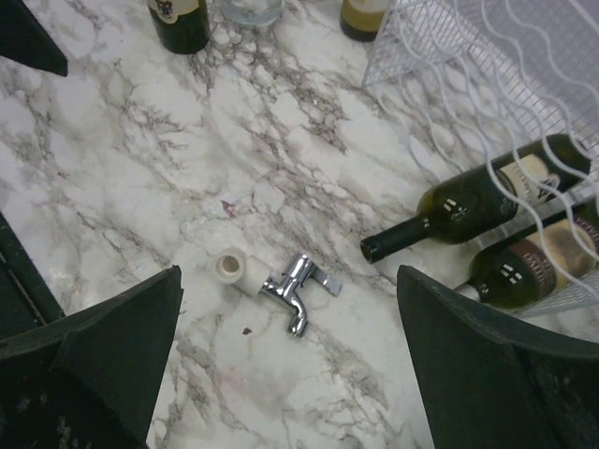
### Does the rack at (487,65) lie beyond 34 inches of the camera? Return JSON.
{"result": false}

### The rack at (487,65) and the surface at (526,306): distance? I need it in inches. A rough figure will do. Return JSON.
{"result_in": 15}

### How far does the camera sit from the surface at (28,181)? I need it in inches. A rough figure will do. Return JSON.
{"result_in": 17}

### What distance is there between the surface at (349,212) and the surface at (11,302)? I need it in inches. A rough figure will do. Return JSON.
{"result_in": 15}

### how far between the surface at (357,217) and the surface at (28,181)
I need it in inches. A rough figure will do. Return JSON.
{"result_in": 16}

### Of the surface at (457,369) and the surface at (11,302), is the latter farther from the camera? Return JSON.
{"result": true}

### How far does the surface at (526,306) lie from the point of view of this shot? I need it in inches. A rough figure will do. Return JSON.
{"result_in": 15}

